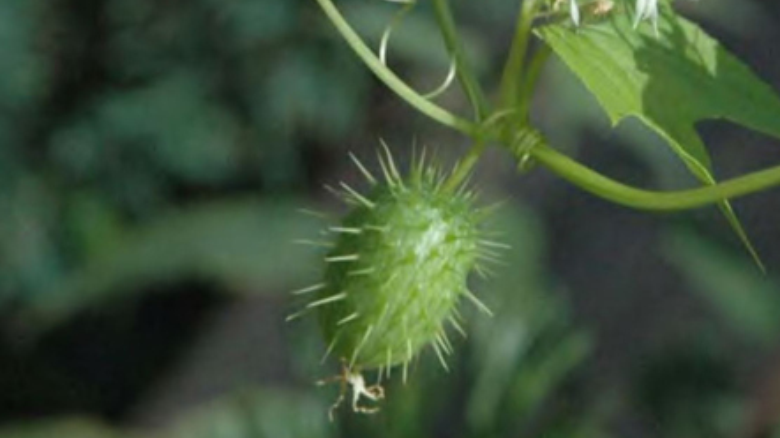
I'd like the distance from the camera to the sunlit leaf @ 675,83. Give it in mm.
481 mm
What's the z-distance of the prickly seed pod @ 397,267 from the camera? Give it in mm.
480 mm
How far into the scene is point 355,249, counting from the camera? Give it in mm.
487 mm
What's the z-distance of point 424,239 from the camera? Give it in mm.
484 mm
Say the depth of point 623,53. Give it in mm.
478 mm
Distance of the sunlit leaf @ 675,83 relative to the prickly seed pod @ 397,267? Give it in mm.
55 mm
